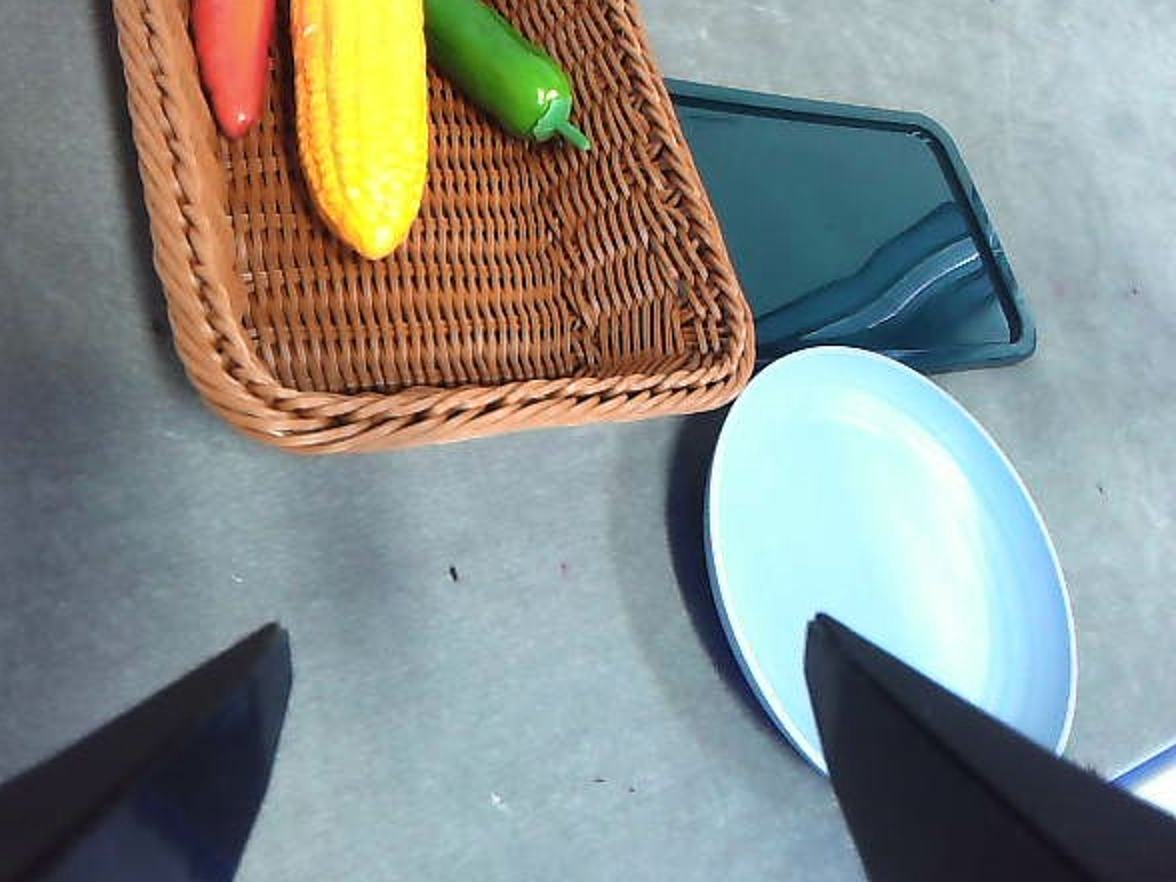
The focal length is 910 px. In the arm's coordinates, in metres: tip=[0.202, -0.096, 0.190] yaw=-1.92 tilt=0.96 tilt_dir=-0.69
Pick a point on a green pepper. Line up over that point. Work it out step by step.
Green pepper: at (491, 57)
Going straight down, the gripper lands at: (290, 806)
Gap right in the image ~ 0.028 m
Gap up in the image ~ 0.268 m
Image right, in the arm's axes = (cos(yaw), sin(yaw)) = (cos(-1.92), sin(-1.92)) = (-0.342, -0.940)
Image up, in the arm's axes = (-sin(yaw), cos(yaw)) = (0.940, -0.342)
Move = gap right * image right + gap up * image up = 0.028 * (-0.342, -0.940) + 0.268 * (0.940, -0.342) = (0.242, -0.118) m
Goal = tip + move = (0.202, -0.096) + (0.242, -0.118) = (0.444, -0.214) m
Length of the move = sqrt(0.242**2 + (-0.118)**2) = 0.269 m
Lined up to begin with (within 0.02 m)? 0.269 >= 0.02, so no
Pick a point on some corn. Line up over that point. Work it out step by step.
Corn: at (361, 85)
Going straight down, the gripper lands at: (290, 806)
Gap right in the image ~ -0.022 m, ignoring height (the point only appears right of the landing spot because of the viewpoint)
Gap up in the image ~ 0.212 m
Image right, in the arm's axes = (cos(yaw), sin(yaw)) = (cos(-1.92), sin(-1.92)) = (-0.342, -0.940)
Image up, in the arm's axes = (-sin(yaw), cos(yaw)) = (0.940, -0.342)
Move = gap right * image right + gap up * image up = -0.022 * (-0.342, -0.940) + 0.212 * (0.940, -0.342) = (0.207, -0.052) m
Goal = tip + move = (0.202, -0.096) + (0.207, -0.052) = (0.409, -0.148) m
Length of the move = sqrt(0.207**2 + (-0.052)**2) = 0.213 m
Lined up to begin with (within 0.02 m)? 0.213 >= 0.02, so no
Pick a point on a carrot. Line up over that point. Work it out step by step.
Carrot: at (233, 23)
Going straight down, the gripper lands at: (290, 806)
Gap right in the image ~ -0.064 m
Gap up in the image ~ 0.238 m
Image right, in the arm's axes = (cos(yaw), sin(yaw)) = (cos(-1.92), sin(-1.92)) = (-0.342, -0.940)
Image up, in the arm's axes = (-sin(yaw), cos(yaw)) = (0.940, -0.342)
Move = gap right * image right + gap up * image up = -0.064 * (-0.342, -0.940) + 0.238 * (0.940, -0.342) = (0.246, -0.021) m
Goal = tip + move = (0.202, -0.096) + (0.246, -0.021) = (0.448, -0.117) m
Length of the move = sqrt(0.246**2 + (-0.021)**2) = 0.247 m
Lined up to begin with (within 0.02 m)? 0.247 >= 0.02, so no
